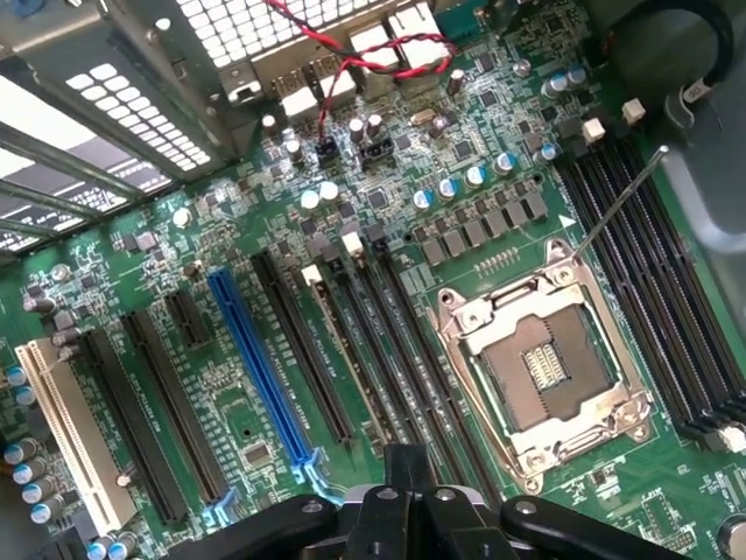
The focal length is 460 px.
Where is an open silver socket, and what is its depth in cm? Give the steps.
Location: (541, 368)
Endpoints: (506, 285), (586, 450)
Span in the image = sqrt((586 - 506)^2 + (450 - 285)^2) = 183 px
Actual span ≈ 8.3 cm
Distance = focal length * actual span / span in the image = 460 * 8.3 / 183 = 20.9 cm
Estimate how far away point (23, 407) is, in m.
0.201
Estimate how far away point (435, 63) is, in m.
0.185
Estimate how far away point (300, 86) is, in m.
0.194
